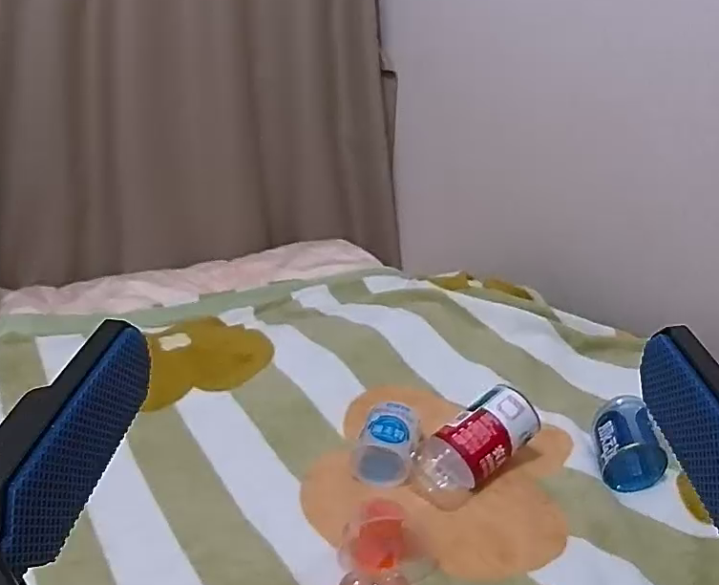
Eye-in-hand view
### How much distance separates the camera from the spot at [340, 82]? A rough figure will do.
121 cm.

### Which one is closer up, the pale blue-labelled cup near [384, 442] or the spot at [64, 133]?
The pale blue-labelled cup near [384, 442].

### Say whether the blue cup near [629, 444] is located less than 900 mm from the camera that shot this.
Yes.

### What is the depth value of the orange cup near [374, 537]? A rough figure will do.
47 cm.

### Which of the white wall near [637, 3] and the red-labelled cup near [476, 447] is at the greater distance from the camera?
The white wall.

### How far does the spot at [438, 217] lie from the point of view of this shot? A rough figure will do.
119 cm.

